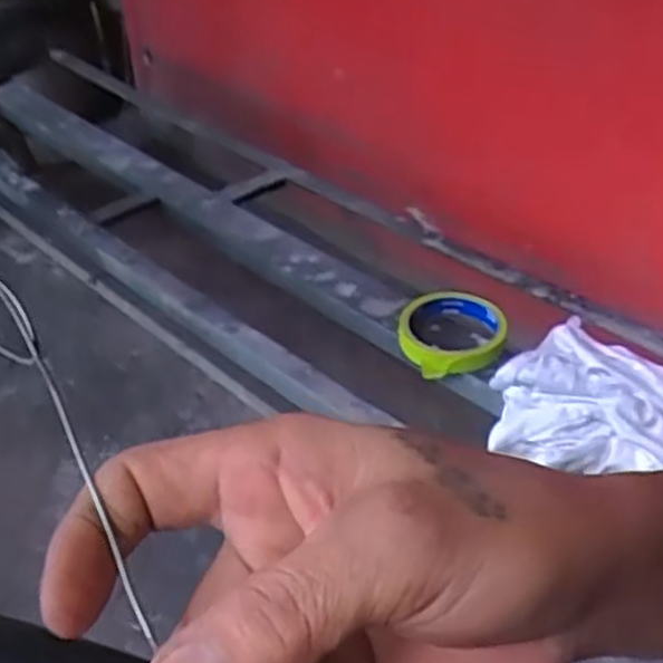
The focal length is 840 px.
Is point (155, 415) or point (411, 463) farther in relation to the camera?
point (155, 415)

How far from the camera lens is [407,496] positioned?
197 mm

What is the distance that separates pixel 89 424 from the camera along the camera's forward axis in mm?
1164

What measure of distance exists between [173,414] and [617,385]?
0.765m

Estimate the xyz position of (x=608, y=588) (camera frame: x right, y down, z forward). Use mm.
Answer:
(73, 68, 219)

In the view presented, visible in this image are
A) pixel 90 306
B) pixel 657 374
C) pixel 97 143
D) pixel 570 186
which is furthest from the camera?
pixel 90 306

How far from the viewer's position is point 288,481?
0.213 meters

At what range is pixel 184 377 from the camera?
122.9cm

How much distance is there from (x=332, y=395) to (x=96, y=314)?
90.3 centimetres

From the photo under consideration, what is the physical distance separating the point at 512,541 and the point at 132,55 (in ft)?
6.260

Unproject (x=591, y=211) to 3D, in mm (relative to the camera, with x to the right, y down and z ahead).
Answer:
(282, -130, 901)

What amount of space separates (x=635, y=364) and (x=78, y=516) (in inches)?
19.21

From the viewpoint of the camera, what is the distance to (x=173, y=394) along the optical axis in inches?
48.15

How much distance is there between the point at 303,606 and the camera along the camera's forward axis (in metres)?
0.183

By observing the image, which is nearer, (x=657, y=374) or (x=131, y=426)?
(x=657, y=374)

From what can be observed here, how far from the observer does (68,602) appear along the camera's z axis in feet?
0.634

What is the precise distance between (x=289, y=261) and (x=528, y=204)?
1.047 feet

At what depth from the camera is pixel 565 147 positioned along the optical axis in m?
0.823

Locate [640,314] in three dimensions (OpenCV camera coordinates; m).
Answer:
(0.389, -0.022, 1.042)

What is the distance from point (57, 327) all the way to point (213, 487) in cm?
136.4

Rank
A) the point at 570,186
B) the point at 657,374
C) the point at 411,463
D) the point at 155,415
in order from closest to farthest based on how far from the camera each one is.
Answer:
the point at 411,463 → the point at 657,374 → the point at 570,186 → the point at 155,415

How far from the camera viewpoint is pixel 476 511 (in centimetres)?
19.8

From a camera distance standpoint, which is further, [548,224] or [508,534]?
[548,224]
